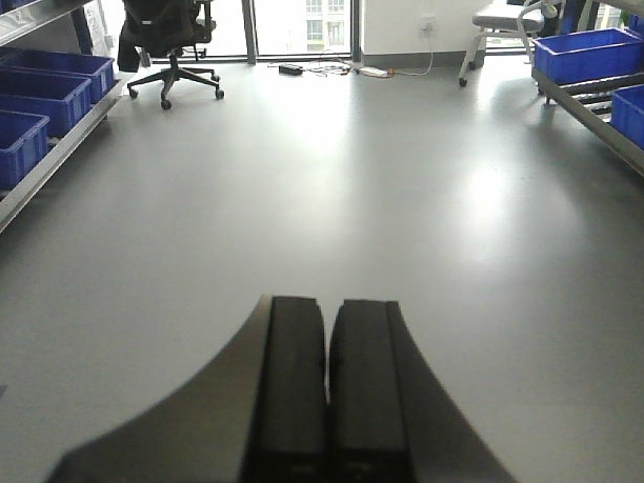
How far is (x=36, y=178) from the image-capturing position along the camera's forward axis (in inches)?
78.19

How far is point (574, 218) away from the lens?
6.419 ft

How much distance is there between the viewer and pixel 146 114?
9.929 ft

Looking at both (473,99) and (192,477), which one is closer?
(192,477)

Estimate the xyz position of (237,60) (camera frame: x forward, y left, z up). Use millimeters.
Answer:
(3924, 646, 1381)

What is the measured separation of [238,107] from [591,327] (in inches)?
90.11

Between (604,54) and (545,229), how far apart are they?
50.40 inches

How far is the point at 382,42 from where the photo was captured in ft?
12.19

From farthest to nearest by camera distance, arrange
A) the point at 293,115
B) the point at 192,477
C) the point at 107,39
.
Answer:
the point at 107,39 > the point at 293,115 > the point at 192,477

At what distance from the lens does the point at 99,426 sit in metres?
1.24

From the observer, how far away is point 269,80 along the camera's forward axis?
351.7cm

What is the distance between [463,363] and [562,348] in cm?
27.7

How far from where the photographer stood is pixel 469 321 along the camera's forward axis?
1516 millimetres

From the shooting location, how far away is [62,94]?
8.199 ft

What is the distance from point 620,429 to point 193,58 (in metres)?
3.60

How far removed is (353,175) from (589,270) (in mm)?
1024

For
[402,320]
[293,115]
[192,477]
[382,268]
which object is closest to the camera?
[192,477]

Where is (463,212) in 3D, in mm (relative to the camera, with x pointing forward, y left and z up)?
(2021, -546, 114)

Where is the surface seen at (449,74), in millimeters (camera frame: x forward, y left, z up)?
(3478, -857, 1123)

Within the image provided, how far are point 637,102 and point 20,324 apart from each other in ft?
7.82

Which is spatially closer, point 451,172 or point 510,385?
point 510,385

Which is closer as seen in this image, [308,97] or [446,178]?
[446,178]

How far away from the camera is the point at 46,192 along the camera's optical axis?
7.323 feet
